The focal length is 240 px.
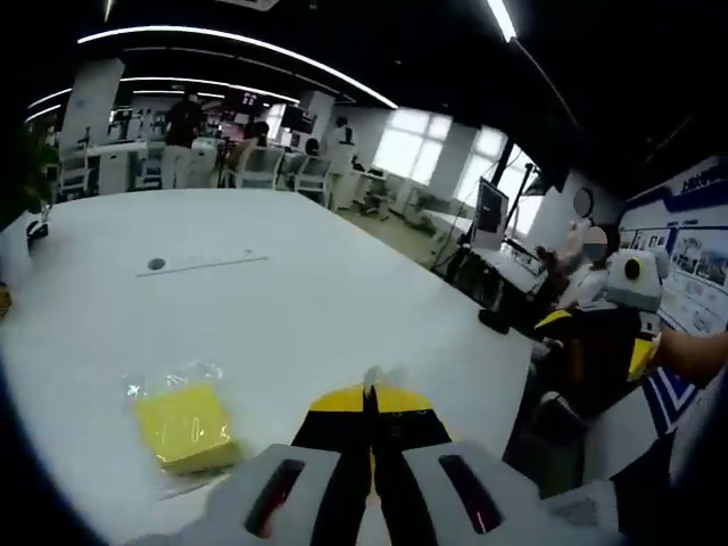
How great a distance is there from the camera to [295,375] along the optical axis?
26.9cm

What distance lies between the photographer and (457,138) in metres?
4.207

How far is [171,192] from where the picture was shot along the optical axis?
25.06 inches

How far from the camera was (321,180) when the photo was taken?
10.182 ft

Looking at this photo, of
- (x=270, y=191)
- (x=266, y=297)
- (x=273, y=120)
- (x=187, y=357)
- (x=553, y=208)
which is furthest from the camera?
(x=273, y=120)

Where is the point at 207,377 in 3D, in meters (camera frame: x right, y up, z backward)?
(-0.186, -0.120, -0.213)

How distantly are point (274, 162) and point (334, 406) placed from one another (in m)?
2.778

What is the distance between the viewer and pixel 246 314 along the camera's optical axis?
328mm

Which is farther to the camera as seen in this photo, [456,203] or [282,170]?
[456,203]

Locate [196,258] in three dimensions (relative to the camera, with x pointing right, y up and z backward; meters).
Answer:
(-0.344, 0.029, -0.390)

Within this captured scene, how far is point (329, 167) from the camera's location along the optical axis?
3.090 meters

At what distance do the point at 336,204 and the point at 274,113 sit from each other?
4.111 meters

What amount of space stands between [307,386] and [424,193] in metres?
4.942

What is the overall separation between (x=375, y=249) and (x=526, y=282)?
520 mm

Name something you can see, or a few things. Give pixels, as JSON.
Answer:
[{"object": "square yellow silicone block", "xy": [185, 424]}]

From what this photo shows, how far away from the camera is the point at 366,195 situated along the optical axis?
461.5cm

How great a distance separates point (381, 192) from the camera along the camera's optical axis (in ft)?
15.639

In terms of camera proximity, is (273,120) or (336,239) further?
(273,120)
